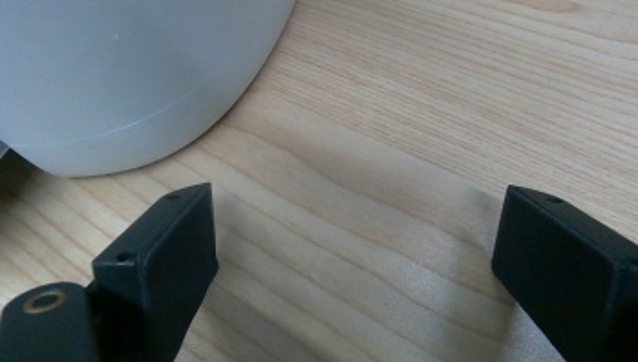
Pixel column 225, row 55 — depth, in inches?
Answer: Roughly 4.3 in.
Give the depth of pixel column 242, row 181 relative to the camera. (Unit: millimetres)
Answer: Roughly 118 mm.
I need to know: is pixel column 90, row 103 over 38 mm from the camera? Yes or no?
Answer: Yes.
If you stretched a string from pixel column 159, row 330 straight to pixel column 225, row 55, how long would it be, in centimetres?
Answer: Roughly 7.5 cm.
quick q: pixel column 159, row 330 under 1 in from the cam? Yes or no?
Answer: No.
